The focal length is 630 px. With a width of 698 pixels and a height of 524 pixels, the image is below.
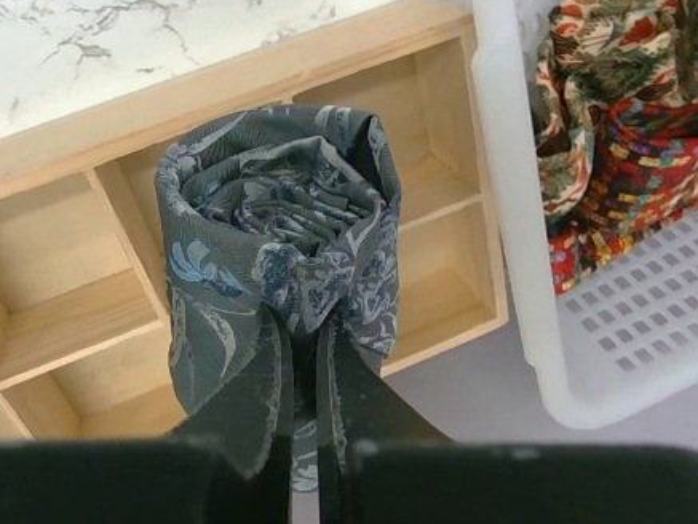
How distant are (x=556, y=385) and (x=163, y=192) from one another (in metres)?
0.199

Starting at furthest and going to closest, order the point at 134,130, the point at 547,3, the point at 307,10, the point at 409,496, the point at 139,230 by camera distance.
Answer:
the point at 547,3
the point at 307,10
the point at 139,230
the point at 134,130
the point at 409,496

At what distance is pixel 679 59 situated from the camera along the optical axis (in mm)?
297

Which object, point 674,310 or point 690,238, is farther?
point 690,238

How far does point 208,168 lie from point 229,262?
0.039 meters

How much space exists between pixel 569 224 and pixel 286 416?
0.272 meters

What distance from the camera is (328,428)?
8.5 centimetres

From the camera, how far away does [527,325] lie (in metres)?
0.258

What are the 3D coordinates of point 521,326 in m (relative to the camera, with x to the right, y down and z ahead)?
(0.071, 0.026, 0.261)

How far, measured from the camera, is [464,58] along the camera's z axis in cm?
24.7

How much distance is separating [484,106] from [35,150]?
0.166 m

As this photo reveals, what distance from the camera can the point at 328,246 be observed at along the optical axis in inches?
5.71

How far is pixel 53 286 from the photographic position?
286mm

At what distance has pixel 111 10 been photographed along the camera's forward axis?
0.242 meters

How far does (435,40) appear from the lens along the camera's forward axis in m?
0.239

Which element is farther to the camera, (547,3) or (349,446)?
(547,3)

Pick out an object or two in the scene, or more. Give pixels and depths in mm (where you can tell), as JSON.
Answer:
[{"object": "rolled dark grey-green tie", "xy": [280, 238]}, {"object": "white basket", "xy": [495, 7], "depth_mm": 183}, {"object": "wooden box", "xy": [128, 119], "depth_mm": 235}]

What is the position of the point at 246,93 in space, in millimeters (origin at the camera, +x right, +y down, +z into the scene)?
(-38, -62, 228)
